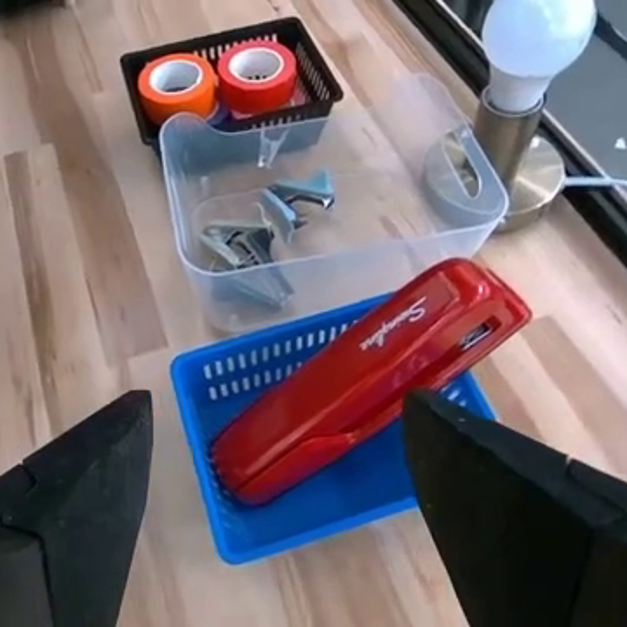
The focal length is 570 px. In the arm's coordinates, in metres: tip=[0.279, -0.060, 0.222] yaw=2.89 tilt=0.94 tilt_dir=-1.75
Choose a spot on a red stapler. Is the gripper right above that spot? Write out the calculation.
Red stapler: at (451, 316)
Spot straight below the gripper: (292, 585)
Offset right in the picture: about 0.072 m
Offset up in the picture: about 0.087 m
Picture right, in the arm's axes = (cos(yaw), sin(yaw)) = (cos(2.89), sin(2.89)) = (-0.969, 0.249)
Picture up, in the arm's axes = (-sin(yaw), cos(yaw)) = (-0.249, -0.969)
Move = offset right * picture right + offset up * picture up = 0.072 * (-0.969, 0.249) + 0.087 * (-0.249, -0.969) = (-0.091, -0.066) m
Goal = tip + move = (0.279, -0.060) + (-0.091, -0.066) = (0.188, -0.126) m
Length of the move = sqrt((-0.091)^2 + (-0.066)^2) = 0.112 m
Lined up (within 0.02 m)? 0.112 >= 0.02, so no
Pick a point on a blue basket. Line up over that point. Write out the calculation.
Blue basket: at (363, 490)
Spot straight below the gripper: (292, 585)
Offset right in the picture: about 0.042 m
Offset up in the picture: about 0.048 m
Picture right, in the arm's axes = (cos(yaw), sin(yaw)) = (cos(2.89), sin(2.89)) = (-0.969, 0.249)
Picture up, in the arm's axes = (-sin(yaw), cos(yaw)) = (-0.249, -0.969)
Move = offset right * picture right + offset up * picture up = 0.042 * (-0.969, 0.249) + 0.048 * (-0.249, -0.969) = (-0.053, -0.036) m
Goal = tip + move = (0.279, -0.060) + (-0.053, -0.036) = (0.226, -0.096) m
Length of the move = sqrt((-0.053)^2 + (-0.036)^2) = 0.064 m
Already lined up (within 0.02 m)? 0.064 >= 0.02, so no
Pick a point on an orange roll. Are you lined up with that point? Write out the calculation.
Orange roll: at (176, 84)
Spot straight below the gripper: (292, 585)
Offset right in the picture: about -0.076 m
Offset up in the picture: about 0.370 m
Picture right, in the arm's axes = (cos(yaw), sin(yaw)) = (cos(2.89), sin(2.89)) = (-0.969, 0.249)
Picture up, in the arm's axes = (-sin(yaw), cos(yaw)) = (-0.249, -0.969)
Move = offset right * picture right + offset up * picture up = -0.076 * (-0.969, 0.249) + 0.370 * (-0.249, -0.969) = (-0.018, -0.377) m
Goal = tip + move = (0.279, -0.060) + (-0.018, -0.377) = (0.261, -0.437) m
Length of the move = sqrt((-0.018)^2 + (-0.377)^2) = 0.377 m
Lined up (within 0.02 m)? 0.377 >= 0.02, so no
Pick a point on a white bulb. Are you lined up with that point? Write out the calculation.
White bulb: at (537, 33)
Spot straight below the gripper: (292, 585)
Offset right in the picture: about 0.152 m
Offset up in the picture: about 0.261 m
Picture right, in the arm's axes = (cos(yaw), sin(yaw)) = (cos(2.89), sin(2.89)) = (-0.969, 0.249)
Picture up, in the arm's axes = (-sin(yaw), cos(yaw)) = (-0.249, -0.969)
Move = offset right * picture right + offset up * picture up = 0.152 * (-0.969, 0.249) + 0.261 * (-0.249, -0.969) = (-0.212, -0.215) m
Goal = tip + move = (0.279, -0.060) + (-0.212, -0.215) = (0.067, -0.275) m
Length of the move = sqrt((-0.212)^2 + (-0.215)^2) = 0.302 m
Lined up (within 0.02 m)? 0.302 >= 0.02, so no
